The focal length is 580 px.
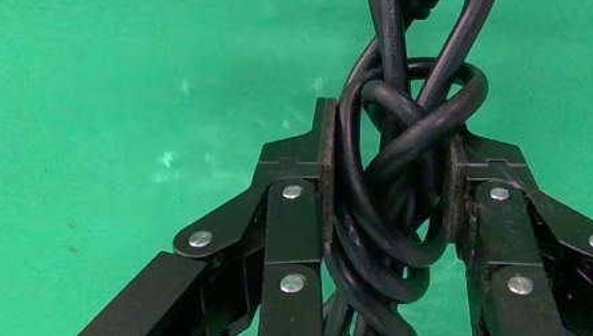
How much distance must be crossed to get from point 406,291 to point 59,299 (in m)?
0.17

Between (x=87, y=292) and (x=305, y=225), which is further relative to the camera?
(x=87, y=292)

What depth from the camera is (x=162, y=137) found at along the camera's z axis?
0.805 ft

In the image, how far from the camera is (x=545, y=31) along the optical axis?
0.714ft

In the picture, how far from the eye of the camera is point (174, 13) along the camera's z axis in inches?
9.46

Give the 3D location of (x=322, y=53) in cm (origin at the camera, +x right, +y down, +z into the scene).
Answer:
(1.1, -4.6, 23.1)

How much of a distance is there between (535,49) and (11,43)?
216 mm

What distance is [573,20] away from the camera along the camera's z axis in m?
0.21

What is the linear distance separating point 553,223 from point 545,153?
4.74 inches

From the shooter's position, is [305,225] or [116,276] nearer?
[305,225]

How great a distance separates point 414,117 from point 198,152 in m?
0.12

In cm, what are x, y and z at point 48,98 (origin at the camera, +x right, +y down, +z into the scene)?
(-10.3, -2.9, 25.0)

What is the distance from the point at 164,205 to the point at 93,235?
3.3 cm

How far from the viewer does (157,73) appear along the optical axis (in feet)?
0.80

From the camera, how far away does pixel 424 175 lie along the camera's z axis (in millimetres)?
150

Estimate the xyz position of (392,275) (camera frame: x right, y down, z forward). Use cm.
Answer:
(2.5, 2.7, 14.9)

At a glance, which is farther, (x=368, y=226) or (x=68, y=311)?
(x=68, y=311)

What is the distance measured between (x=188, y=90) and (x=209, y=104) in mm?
10

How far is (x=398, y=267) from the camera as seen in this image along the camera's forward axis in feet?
0.50

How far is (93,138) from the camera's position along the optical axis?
24.9 cm

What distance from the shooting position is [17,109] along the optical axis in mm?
252
